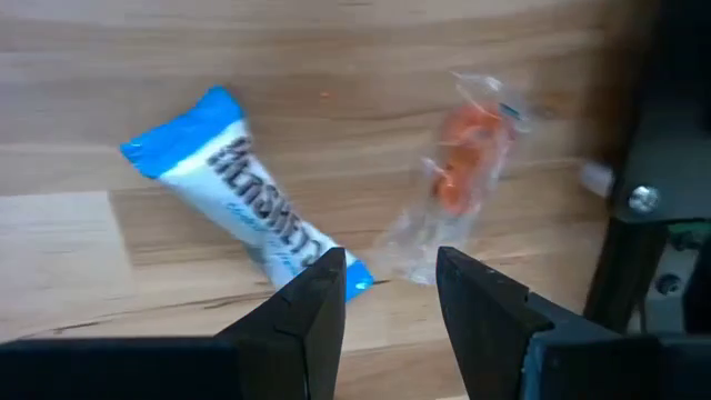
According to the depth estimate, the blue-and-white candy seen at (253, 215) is 11.5 cm from the camera.
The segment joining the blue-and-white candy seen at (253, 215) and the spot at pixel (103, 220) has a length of 6.1 cm.
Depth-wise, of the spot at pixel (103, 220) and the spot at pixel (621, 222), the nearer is the spot at pixel (103, 220).
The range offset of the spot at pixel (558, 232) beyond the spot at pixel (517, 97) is 2.8 cm.
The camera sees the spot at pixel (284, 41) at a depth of 11.4 cm.
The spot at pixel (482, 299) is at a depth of 7.5 cm.
